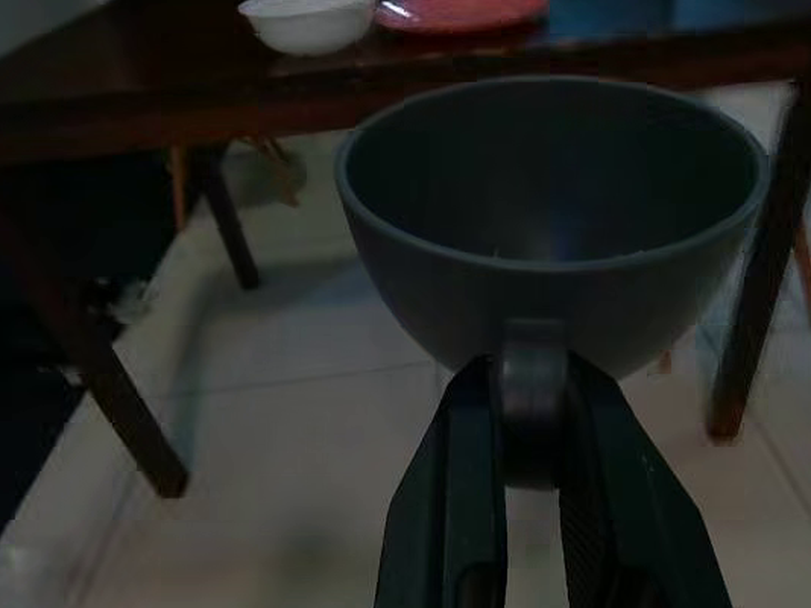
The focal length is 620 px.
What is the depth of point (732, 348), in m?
0.896
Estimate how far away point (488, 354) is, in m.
0.106
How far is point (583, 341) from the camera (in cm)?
10.8
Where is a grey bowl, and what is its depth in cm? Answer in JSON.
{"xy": [550, 216], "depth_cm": 17.2}
